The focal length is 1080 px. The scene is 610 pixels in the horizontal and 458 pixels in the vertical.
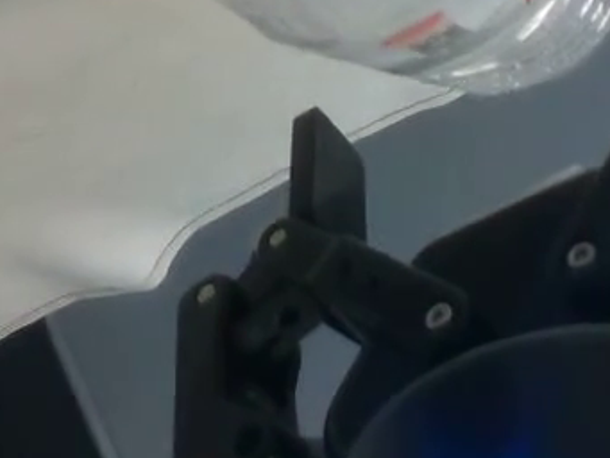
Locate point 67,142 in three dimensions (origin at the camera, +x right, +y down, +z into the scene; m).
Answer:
(-0.083, -0.031, 0.387)

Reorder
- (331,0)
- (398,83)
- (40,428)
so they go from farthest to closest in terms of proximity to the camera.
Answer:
(40,428) → (398,83) → (331,0)

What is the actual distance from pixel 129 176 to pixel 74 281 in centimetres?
15.8

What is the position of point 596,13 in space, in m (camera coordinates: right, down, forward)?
(0.076, -0.057, 0.280)

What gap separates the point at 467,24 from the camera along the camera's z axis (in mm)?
222

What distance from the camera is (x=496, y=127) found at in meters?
1.14

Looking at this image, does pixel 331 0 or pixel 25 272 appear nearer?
pixel 331 0

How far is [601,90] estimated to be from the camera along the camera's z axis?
3.623 ft

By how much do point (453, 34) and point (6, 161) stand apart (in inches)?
8.07

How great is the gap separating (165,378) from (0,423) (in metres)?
0.19

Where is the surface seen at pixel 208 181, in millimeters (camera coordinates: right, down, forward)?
(-48, -23, 540)

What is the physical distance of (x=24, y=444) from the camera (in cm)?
120.5

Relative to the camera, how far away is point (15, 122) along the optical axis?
13.65 inches

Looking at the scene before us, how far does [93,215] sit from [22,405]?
0.78 metres

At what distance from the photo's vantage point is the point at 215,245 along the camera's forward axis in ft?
4.10

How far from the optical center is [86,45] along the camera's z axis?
0.31 meters

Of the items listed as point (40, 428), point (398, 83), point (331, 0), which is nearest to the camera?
point (331, 0)

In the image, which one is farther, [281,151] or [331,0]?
[281,151]

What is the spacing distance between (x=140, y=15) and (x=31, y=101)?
49mm

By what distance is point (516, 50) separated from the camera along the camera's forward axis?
0.26 metres

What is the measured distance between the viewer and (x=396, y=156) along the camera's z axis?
1.18 metres
